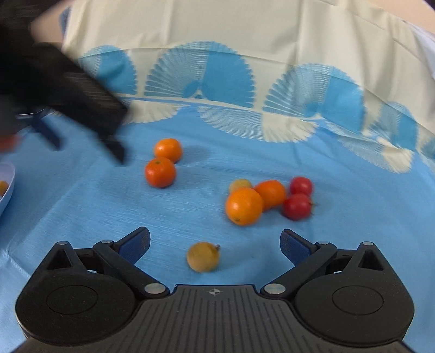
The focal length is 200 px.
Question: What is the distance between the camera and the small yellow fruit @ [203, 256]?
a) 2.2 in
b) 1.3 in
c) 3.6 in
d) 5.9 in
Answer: d

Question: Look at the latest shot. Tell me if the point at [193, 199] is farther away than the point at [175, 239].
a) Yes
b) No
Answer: a

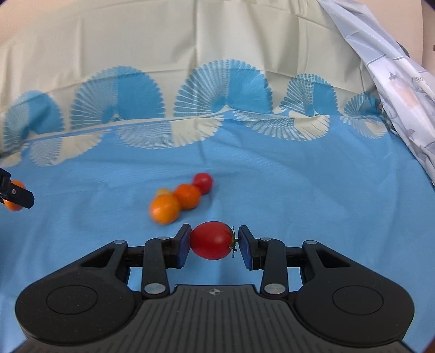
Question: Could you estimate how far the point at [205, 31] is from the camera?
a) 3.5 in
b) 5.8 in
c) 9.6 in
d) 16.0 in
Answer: d

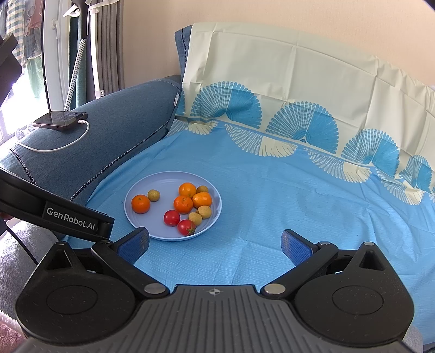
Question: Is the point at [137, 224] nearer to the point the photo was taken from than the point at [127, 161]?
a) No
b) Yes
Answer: b

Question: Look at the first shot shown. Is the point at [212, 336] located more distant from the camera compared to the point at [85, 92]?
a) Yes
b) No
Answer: b

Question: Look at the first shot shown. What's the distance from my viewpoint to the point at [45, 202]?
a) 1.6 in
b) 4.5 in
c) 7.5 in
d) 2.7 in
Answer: c

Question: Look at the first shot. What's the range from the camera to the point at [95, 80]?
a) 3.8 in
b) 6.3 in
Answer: a

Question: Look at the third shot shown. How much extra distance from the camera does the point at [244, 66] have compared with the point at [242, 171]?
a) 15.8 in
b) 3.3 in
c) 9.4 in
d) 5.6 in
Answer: b

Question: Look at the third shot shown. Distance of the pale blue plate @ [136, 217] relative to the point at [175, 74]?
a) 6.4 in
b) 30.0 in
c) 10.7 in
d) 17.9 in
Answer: b

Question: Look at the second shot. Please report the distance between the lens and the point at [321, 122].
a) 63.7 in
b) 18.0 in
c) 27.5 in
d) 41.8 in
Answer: b

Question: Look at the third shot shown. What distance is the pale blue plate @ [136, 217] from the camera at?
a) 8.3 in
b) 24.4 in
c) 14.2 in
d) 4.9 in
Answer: c

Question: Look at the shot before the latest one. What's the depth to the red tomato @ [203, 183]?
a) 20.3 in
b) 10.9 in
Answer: b

